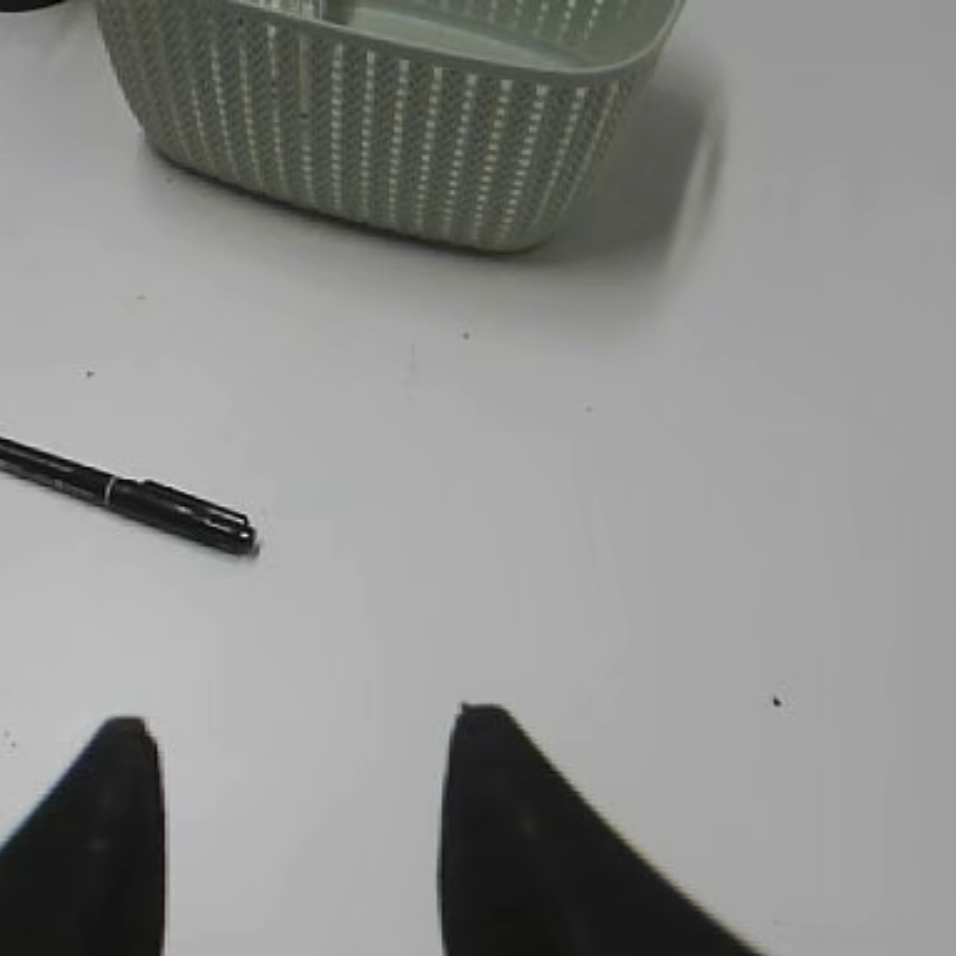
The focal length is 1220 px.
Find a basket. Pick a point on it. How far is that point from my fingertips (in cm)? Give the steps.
Where the fingertips would meet: at (309, 809), depth ≈ 12.1 cm
Basket: at (390, 116), depth ≈ 39.6 cm
Forward = object depth − fingertip depth = 39.6 − 12.1 = 27.5 cm
Right of the fingertips ≈ 2.4 cm
Down from the fingertips ≈ -16.6 cm
Straight-line distance = √(forward² + right² + down²) = √(27.5² + 2.4² + (-16.6)²) = 32.2 cm
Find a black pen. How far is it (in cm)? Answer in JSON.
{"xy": [61, 475], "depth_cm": 38.8}
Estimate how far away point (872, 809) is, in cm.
33.8
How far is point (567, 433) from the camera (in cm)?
40.6
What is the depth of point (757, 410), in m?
0.411
